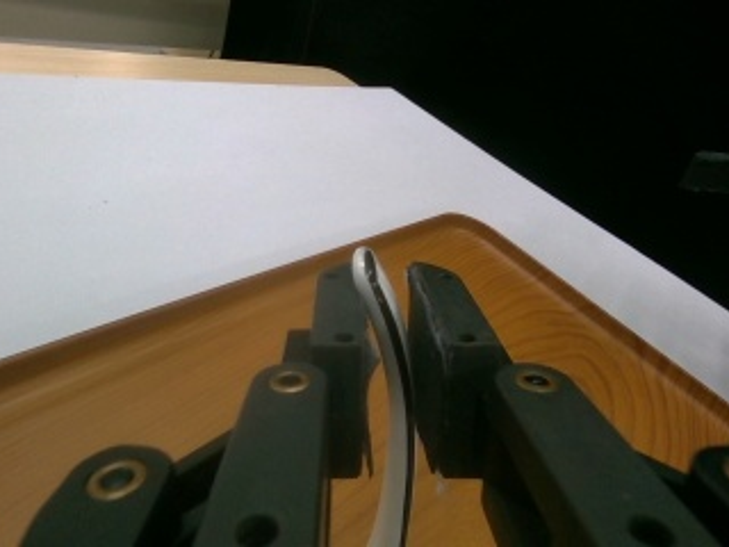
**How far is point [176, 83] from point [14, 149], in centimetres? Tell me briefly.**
The distance of point [176, 83] from point [14, 149] is about 17.3 cm.

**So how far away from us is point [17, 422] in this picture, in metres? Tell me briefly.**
The estimated depth of point [17, 422] from the camera is 0.151 m.

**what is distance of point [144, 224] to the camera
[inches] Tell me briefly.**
Point [144, 224] sits 10.0 in from the camera.

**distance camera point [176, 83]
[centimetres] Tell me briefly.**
In camera coordinates, point [176, 83] has a depth of 40.0 cm.

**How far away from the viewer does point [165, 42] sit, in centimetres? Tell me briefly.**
From where the picture was taken, point [165, 42] is about 153.1 cm away.

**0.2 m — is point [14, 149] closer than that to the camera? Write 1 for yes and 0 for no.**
0

